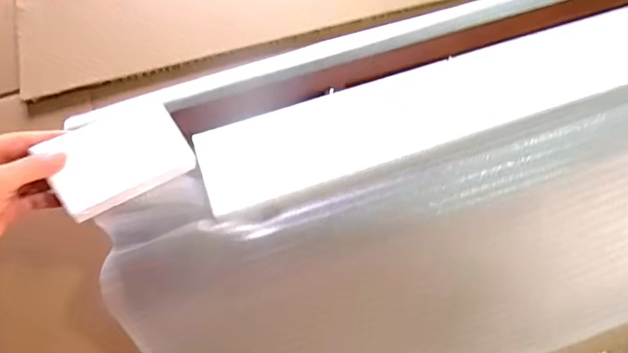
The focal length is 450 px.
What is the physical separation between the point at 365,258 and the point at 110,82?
500mm

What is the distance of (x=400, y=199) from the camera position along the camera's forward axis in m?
0.454

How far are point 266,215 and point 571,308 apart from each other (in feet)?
1.320

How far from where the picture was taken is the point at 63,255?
0.606 metres

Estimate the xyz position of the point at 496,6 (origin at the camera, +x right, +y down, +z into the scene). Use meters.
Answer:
(0.225, -0.206, 0.534)

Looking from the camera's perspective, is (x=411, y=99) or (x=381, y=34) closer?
(x=411, y=99)

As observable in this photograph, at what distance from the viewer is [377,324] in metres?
0.514

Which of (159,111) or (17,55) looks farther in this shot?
(17,55)

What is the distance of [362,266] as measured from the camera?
1.595ft

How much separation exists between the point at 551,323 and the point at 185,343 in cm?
44.3

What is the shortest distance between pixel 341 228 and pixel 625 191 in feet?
1.104

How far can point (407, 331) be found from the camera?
51.3cm

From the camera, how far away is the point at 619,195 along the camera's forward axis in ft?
1.577

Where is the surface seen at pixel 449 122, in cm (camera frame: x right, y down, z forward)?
(15.0, -5.8, 47.5)

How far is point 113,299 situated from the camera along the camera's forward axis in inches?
18.32

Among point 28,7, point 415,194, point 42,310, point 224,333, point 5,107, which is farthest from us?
point 28,7

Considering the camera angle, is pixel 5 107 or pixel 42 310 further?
pixel 5 107

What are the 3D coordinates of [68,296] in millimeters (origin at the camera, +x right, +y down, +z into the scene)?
(-308, 156, 602)

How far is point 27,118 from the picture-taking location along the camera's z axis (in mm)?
737

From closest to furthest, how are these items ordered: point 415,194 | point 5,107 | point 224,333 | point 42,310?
point 415,194 → point 224,333 → point 42,310 → point 5,107

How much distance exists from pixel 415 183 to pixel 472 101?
0.115 m

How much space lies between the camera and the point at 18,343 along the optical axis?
58.8 centimetres

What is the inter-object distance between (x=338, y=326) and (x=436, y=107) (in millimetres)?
274
